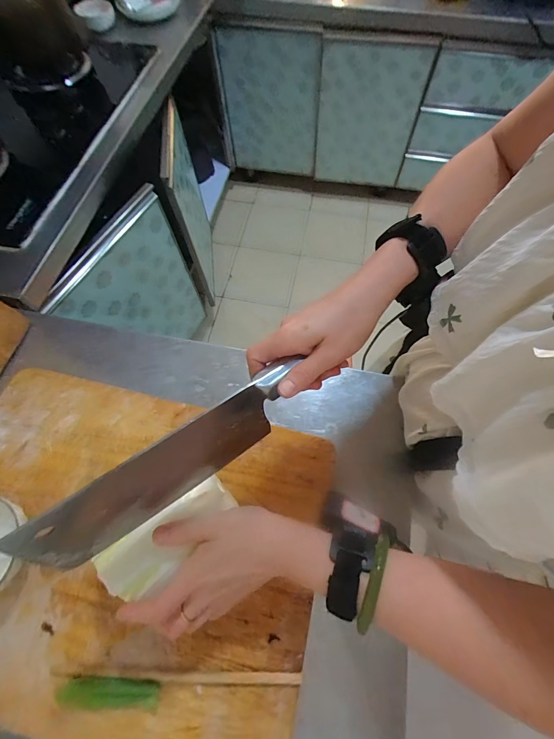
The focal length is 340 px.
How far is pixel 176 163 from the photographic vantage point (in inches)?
38.61

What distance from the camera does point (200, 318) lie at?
1.290 metres

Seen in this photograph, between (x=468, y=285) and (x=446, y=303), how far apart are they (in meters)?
0.026

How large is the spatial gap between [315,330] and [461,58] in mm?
1588

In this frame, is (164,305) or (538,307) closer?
(538,307)

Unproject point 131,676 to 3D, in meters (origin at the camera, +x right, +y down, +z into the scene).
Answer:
(-0.135, 0.283, 0.359)

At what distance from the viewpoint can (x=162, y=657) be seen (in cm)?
36.6

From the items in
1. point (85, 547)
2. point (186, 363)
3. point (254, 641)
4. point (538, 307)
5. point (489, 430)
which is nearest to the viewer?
point (538, 307)

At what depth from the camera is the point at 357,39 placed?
104.6 cm

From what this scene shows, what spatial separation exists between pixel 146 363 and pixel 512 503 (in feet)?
1.506

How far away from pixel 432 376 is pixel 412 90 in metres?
1.459

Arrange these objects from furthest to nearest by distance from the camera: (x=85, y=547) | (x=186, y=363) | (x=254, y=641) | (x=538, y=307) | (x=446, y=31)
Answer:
(x=446, y=31), (x=186, y=363), (x=254, y=641), (x=85, y=547), (x=538, y=307)

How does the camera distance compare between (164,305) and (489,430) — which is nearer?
(489,430)

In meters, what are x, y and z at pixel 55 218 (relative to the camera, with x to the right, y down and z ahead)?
(-0.438, -0.305, 0.656)

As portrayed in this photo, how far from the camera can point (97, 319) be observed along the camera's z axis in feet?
2.697

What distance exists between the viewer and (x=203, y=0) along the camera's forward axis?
1020 millimetres

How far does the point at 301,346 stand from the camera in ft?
0.880

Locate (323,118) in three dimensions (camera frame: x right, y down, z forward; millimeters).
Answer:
(201, -1080, 1318)

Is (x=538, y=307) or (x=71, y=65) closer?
(x=538, y=307)

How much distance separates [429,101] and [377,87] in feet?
0.741

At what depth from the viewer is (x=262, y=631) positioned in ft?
1.223

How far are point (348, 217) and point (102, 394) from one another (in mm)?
1591

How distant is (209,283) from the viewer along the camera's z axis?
140.7 cm
